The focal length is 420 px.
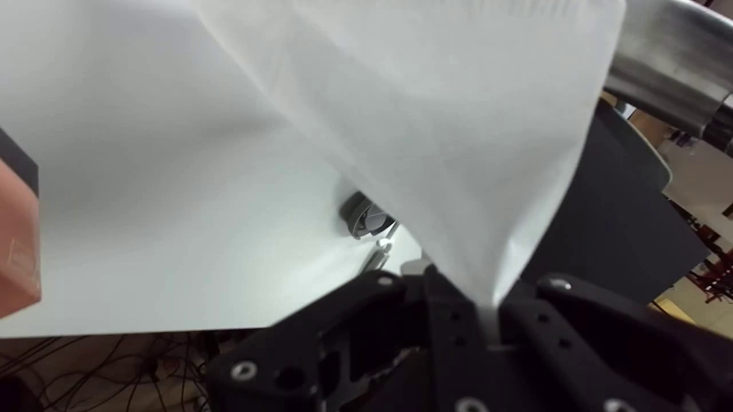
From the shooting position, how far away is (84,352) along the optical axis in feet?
4.708

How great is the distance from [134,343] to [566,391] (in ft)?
5.790

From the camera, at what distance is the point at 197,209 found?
1.279 feet

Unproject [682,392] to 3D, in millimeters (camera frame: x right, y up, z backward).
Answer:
(70, -41, -94)

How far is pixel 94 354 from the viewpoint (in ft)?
4.822

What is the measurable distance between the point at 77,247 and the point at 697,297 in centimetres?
496.6

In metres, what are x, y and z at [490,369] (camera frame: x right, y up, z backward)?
(0.023, -0.030, -0.079)

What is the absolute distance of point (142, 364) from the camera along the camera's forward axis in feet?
5.316

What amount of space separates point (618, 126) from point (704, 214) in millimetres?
4399

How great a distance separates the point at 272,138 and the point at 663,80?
0.339 metres

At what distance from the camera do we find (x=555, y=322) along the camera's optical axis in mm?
97

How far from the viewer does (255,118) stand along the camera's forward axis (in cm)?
35.2

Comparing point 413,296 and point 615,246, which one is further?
point 615,246

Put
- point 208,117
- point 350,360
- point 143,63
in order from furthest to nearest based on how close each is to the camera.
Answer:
point 208,117 → point 143,63 → point 350,360

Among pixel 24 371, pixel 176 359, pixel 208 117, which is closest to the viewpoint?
pixel 208 117

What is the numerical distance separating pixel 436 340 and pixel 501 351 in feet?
0.060

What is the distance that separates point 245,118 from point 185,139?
0.050 metres

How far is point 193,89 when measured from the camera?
0.309 m

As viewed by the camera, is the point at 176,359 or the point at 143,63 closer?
the point at 143,63

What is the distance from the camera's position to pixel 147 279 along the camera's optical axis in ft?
1.387

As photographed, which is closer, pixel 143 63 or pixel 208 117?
pixel 143 63

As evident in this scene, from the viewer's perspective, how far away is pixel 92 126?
11.51 inches

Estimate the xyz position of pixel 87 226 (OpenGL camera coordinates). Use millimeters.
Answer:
(-230, -15, -346)
